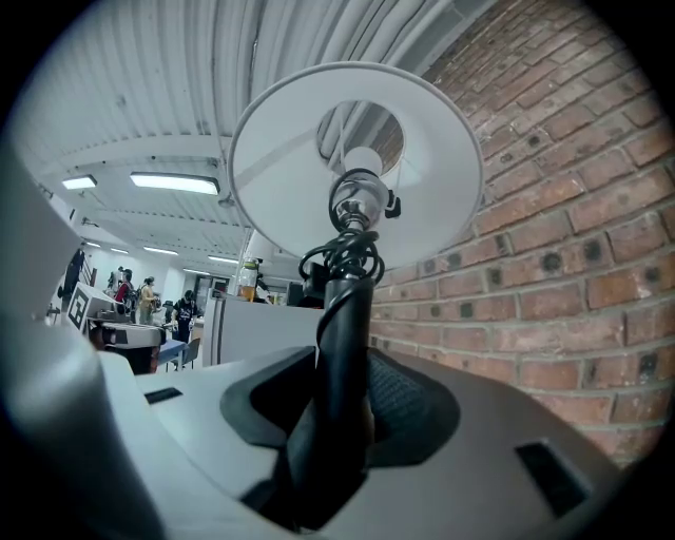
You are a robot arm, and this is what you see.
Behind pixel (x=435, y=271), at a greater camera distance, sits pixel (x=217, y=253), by 3.08 m.
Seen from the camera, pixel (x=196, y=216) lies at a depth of 2.32 m.
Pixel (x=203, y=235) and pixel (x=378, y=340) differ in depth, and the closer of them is pixel (x=378, y=340).
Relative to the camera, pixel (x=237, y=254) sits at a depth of 3.66 m.
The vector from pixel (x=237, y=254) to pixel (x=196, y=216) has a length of 1.47 m.
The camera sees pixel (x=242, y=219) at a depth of 2.50 m.
